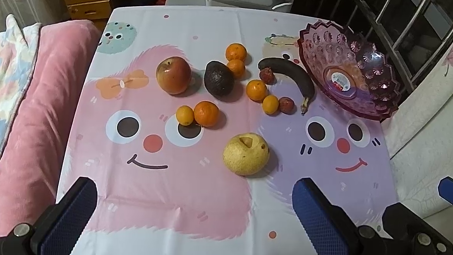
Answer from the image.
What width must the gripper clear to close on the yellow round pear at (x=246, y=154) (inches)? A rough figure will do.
~3 inches
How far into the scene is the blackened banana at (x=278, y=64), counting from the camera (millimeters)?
~470 millimeters
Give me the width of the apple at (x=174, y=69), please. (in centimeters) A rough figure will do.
~6 centimeters
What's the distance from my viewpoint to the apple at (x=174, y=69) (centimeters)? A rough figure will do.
~42 centimeters
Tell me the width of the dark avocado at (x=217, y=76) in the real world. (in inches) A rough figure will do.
~2 inches
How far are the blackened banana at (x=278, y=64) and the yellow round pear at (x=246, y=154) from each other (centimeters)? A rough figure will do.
~23 centimeters
